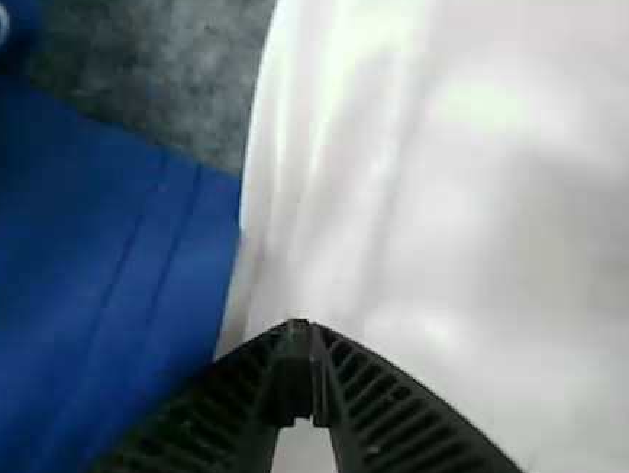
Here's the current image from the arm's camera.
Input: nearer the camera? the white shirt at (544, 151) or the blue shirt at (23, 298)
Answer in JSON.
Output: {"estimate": "blue shirt"}
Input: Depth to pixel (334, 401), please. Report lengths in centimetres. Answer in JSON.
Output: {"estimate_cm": 10.5}
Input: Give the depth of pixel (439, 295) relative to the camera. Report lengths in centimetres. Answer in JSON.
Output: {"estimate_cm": 13.0}
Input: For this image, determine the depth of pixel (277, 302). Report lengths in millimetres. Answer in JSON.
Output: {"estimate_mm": 132}
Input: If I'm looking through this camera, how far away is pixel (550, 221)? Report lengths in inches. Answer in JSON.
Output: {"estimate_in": 5.0}
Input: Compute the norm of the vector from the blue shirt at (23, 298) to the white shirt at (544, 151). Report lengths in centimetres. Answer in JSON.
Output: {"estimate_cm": 9.2}
